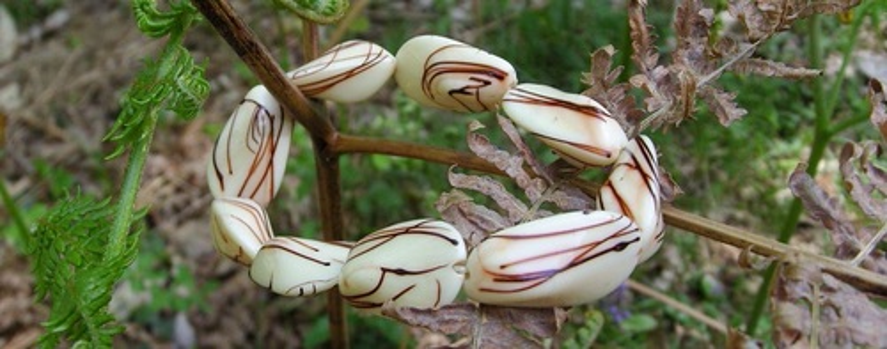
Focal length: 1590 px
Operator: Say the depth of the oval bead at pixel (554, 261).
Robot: 222 millimeters.
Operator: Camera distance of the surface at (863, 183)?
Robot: 252 millimeters.
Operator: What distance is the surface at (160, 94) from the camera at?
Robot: 245 millimeters.
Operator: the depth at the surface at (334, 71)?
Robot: 254 millimeters.
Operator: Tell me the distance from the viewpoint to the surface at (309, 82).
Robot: 256 millimeters.
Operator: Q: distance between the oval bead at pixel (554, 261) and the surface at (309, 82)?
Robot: 57 millimeters.
